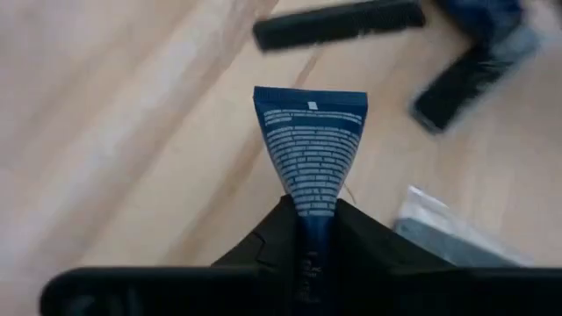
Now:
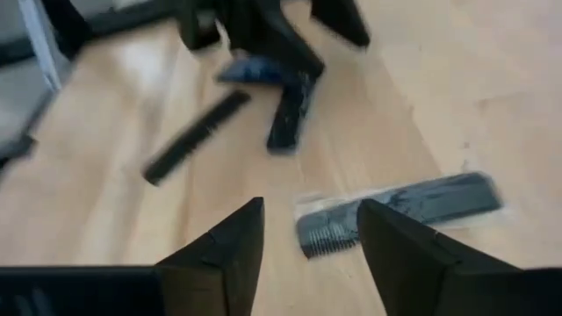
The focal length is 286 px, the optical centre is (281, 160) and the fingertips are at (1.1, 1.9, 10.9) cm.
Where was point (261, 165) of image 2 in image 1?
[392, 121]
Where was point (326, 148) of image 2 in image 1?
[472, 157]
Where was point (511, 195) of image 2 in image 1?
out of view
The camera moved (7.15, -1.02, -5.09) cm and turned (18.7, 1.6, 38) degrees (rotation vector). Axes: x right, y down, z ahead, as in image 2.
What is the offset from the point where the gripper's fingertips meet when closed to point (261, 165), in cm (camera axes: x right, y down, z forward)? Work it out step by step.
Same point in image 1: (392, 121)
Lens distortion: small
Without the rotation = (392, 121) rotated by (-18.7, -1.6, -38) degrees = (364, 152)
Shift in x = 364 - 261 = 103 px
Pixels from centre = 364 - 281 = 83 px
Depth = (focal length * move right - pixels from centre * move ahead) / shift = (286 * 7.15 - 83 * (-5.09)) / 103 = (2044.9 - (-422.47)) / 103 = 2467.37 / 103 = 24.0 cm
Right of the camera = (x - centre x) * depth / focal length = (261 - 281) * 24.0 / 286 = -1.7 cm
Down from the camera = (y - centre y) * depth / focal length = (165 - 160) * 24.0 / 286 = 0.4 cm
Offset = (right, down, depth) - fingertips = (-1.7, 0.4, 24.0) - (1.1, 1.9, 10.9) = (-2.8, -1.5, 13.1) cm
Between the fingers? no
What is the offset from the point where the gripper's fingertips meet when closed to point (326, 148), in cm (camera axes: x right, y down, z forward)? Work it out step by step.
Same point in image 1: (472, 157)
Lens distortion: small
Without the rotation = (472, 157) rotated by (-18.7, -1.6, -38) degrees = (446, 132)
Shift in x = 446 - 326 = 120 px
Pixels from centre = 446 - 281 = 165 px
Depth = (focal length * move right - pixels from centre * move ahead) / shift = (286 * 7.15 - 165 * (-5.09)) / 120 = (2044.9 - (-839.85)) / 120 = 2884.75 / 120 = 24.0 cm
Right of the camera = (x - centre x) * depth / focal length = (326 - 281) * 24.0 / 286 = 3.8 cm
Down from the camera = (y - centre y) * depth / focal length = (148 - 160) * 24.0 / 286 = -1.0 cm
Offset = (right, down, depth) - fingertips = (3.8, -1.0, 24.0) - (1.1, 1.9, 10.9) = (2.7, -2.9, 13.1) cm
Between the fingers? no
